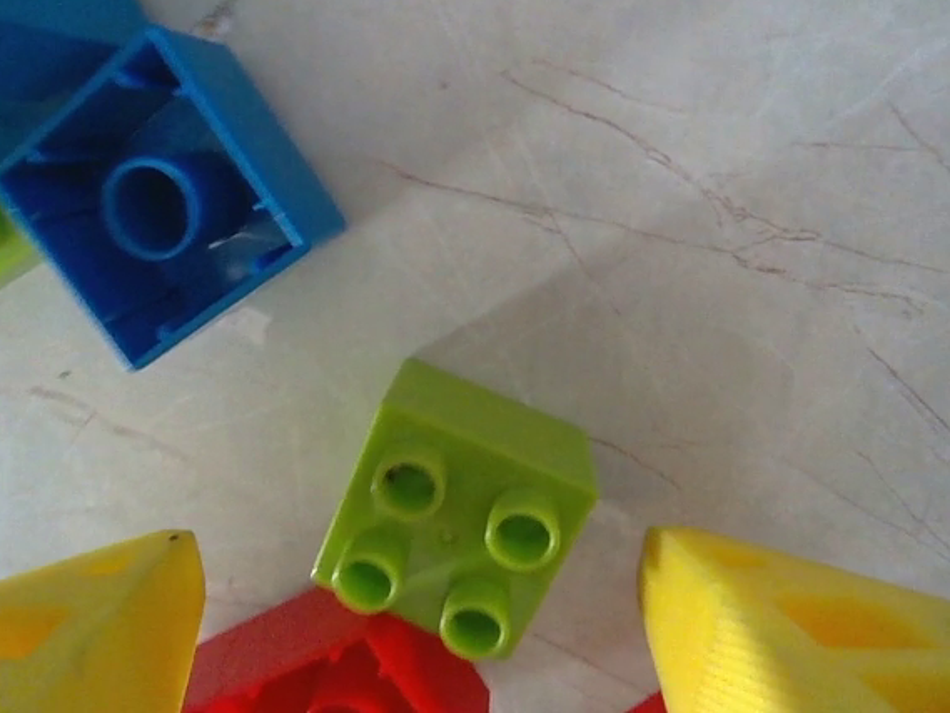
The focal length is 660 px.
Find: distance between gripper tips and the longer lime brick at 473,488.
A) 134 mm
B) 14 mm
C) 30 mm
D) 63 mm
B
